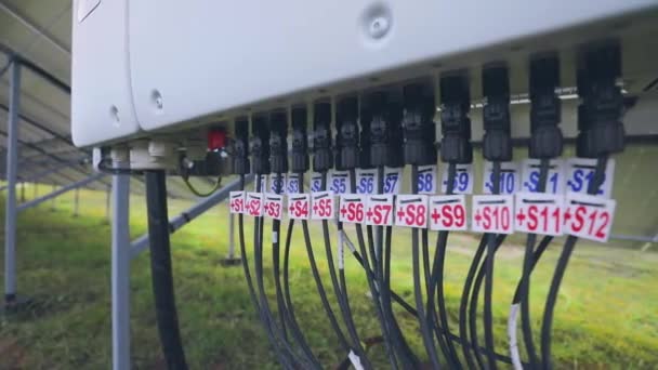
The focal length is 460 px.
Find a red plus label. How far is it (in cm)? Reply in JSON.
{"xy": [589, 216], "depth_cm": 25.3}
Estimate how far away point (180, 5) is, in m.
0.34
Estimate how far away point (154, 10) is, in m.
0.36
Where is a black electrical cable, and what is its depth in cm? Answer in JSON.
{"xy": [276, 264], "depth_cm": 43.4}
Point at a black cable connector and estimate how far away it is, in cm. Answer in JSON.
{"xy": [601, 101], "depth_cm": 25.4}
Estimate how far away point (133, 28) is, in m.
0.39
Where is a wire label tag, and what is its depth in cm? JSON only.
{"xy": [539, 213], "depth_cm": 26.5}
